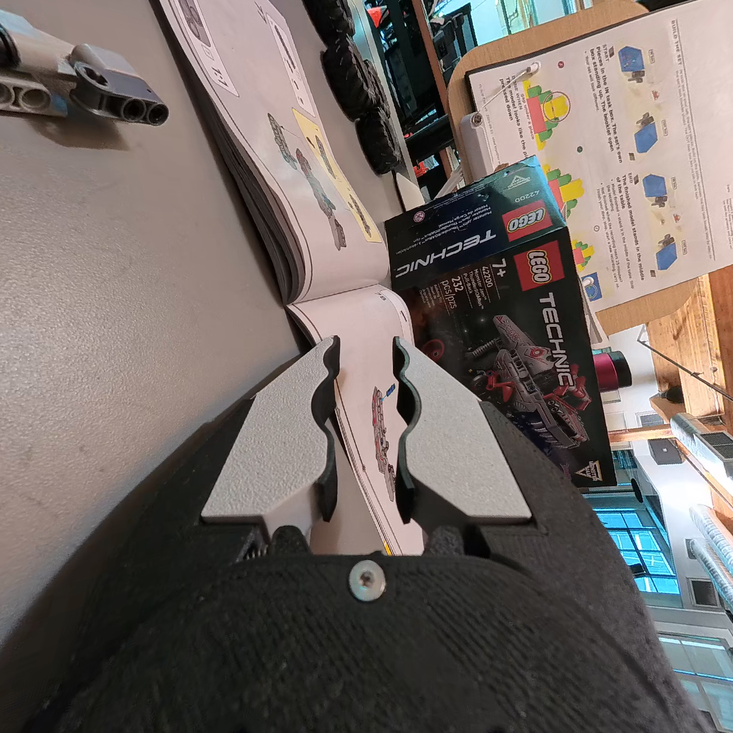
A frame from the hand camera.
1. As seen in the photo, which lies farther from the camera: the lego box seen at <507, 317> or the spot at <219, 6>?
the lego box seen at <507, 317>
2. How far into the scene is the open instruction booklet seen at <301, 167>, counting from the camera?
about 6.7in
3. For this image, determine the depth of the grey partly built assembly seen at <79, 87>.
about 2.9in
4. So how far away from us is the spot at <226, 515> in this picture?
about 2.5in
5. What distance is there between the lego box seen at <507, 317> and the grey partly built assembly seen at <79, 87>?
about 10.5in
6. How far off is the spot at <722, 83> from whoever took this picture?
about 13.5in
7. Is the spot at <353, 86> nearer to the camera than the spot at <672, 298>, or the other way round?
the spot at <353, 86>
